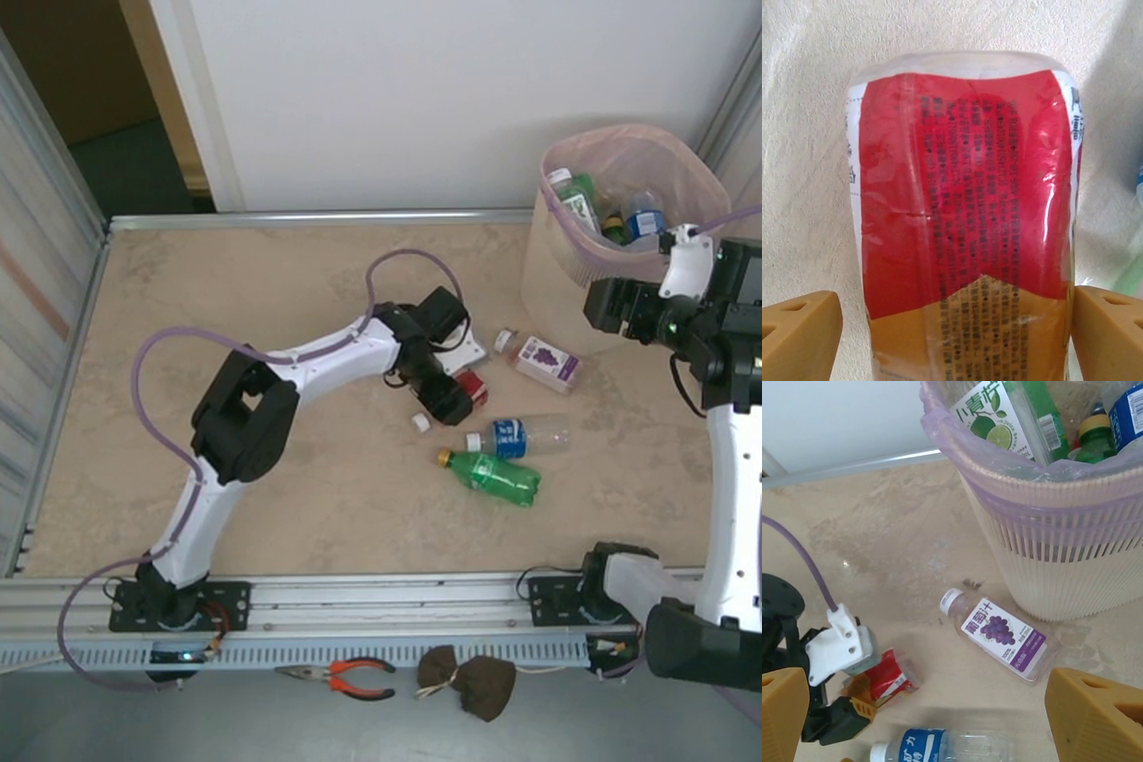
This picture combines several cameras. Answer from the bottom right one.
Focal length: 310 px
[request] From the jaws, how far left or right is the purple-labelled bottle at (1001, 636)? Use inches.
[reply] Probably 3.6 in to the right.
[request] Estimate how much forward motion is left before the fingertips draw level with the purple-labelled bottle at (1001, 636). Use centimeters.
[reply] Around 24.1 cm forward.
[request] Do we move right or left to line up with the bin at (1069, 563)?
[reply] Pretty sure it's right.
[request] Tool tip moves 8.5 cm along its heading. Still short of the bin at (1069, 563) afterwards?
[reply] yes
